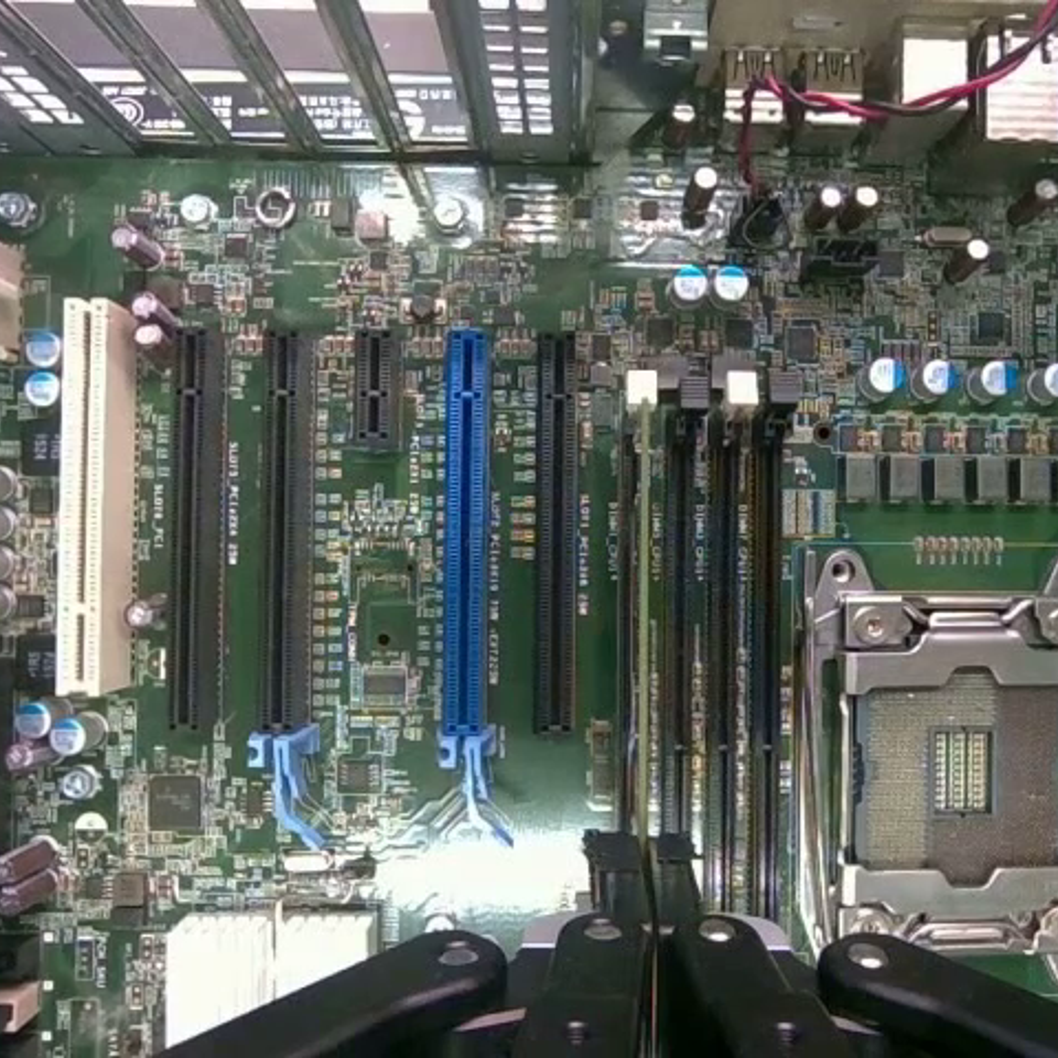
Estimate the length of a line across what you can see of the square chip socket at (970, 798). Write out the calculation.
Real span ≈ 8.4 cm
Endpoints: (968, 951), (975, 594)
Span in pixels = √((975 - 968)² + (951 - 594)²) = 357 px
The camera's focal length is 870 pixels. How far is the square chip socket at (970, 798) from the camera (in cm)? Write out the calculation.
Distance = focal length · real span / span in pixels = 870 · 8.4 / 357 = 20.5 cm
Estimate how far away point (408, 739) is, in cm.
20.2
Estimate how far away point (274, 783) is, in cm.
18.8
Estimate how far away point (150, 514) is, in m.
0.200
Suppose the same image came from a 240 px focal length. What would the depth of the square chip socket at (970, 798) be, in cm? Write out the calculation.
Distance = focal length · real span / span in pixels = 240 · 8.4 / 357 = 5.6 cm
